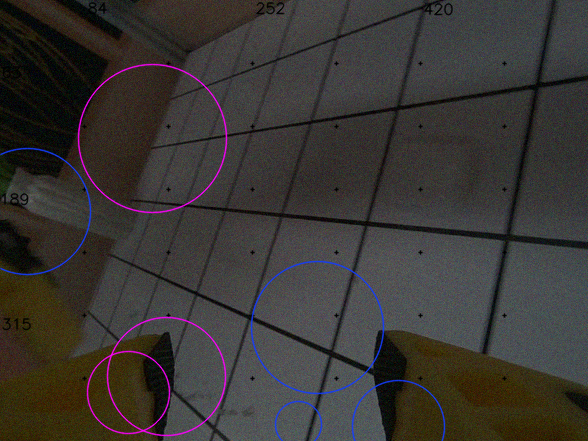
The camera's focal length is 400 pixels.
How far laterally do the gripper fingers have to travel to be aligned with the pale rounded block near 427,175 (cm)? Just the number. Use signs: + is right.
+10.4
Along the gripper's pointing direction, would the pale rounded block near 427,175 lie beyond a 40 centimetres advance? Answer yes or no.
no
